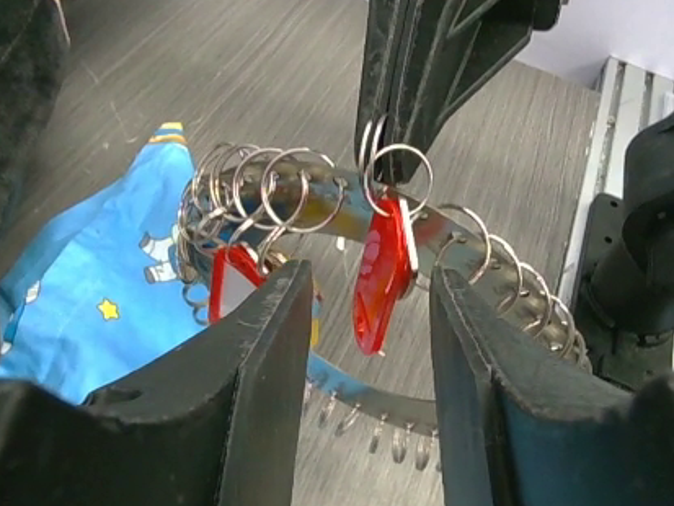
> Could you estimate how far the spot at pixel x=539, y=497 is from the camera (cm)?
Roughly 6 centimetres.
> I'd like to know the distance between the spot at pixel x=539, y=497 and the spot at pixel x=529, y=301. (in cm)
Roughly 11 centimetres.
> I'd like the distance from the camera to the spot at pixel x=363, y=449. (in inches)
Roughly 14 inches.
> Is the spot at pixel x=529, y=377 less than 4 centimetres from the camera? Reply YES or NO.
NO.
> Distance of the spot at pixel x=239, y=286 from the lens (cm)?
Roughly 19 centimetres.
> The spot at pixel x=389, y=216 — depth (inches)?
Roughly 6 inches.
